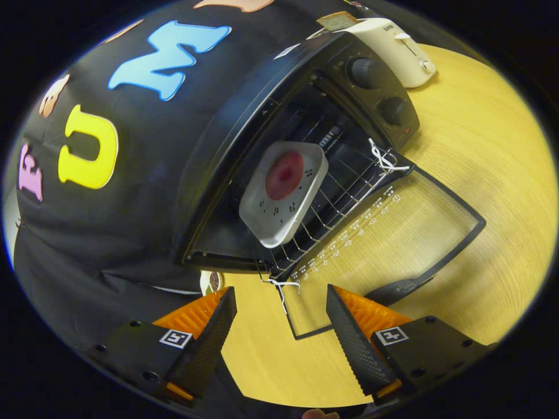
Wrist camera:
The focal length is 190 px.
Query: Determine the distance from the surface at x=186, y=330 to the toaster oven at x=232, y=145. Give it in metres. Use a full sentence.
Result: The distance of the surface at x=186, y=330 from the toaster oven at x=232, y=145 is about 0.142 m.
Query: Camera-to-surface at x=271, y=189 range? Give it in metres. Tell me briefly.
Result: The surface at x=271, y=189 sits 0.302 m from the camera.
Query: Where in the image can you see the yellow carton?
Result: I don't see the yellow carton anywhere in the frame.
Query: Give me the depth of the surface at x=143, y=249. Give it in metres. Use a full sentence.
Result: The distance between the camera and the surface at x=143, y=249 comes out to 0.562 m.
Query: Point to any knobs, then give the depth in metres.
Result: x=393, y=111, 0.135 m
